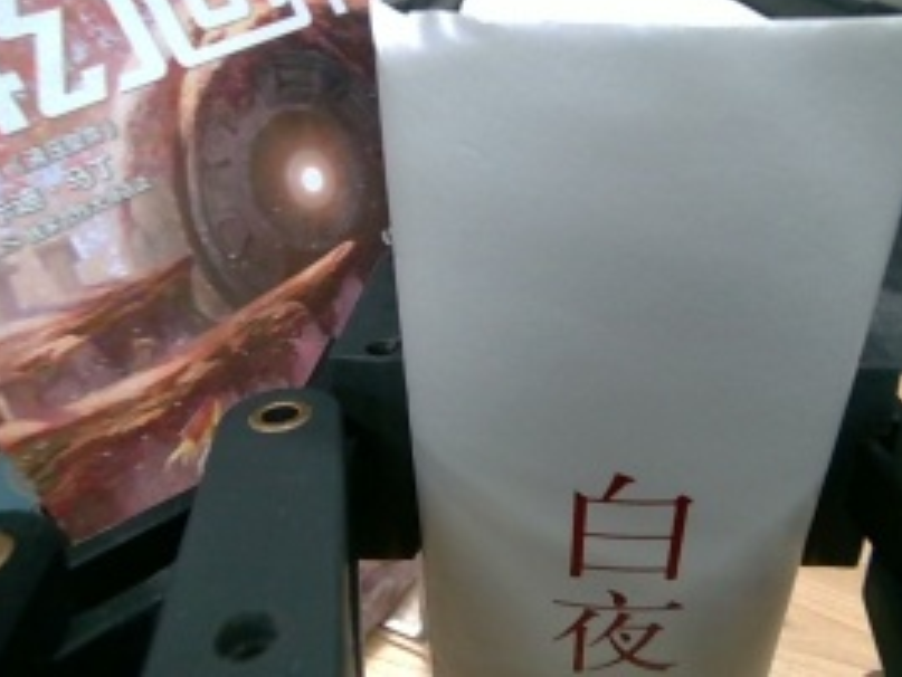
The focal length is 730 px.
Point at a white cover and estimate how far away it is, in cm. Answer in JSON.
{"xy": [648, 172], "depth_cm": 5.3}
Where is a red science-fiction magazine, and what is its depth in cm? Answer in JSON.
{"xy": [102, 182], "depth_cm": 20.8}
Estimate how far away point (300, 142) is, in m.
0.26
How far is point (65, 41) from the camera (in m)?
0.20
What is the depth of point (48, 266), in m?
0.20
